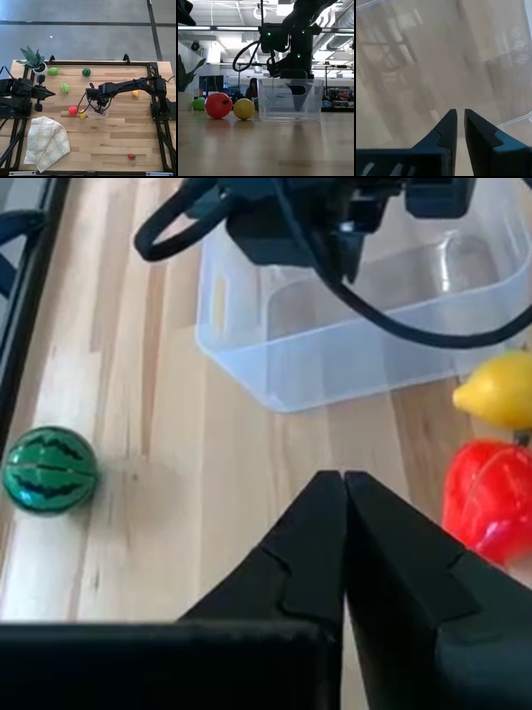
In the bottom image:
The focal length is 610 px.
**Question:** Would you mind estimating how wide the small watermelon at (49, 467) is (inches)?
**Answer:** The small watermelon at (49, 467): about 2.4 inches.

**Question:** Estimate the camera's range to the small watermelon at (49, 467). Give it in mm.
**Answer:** 400 millimetres from the camera.

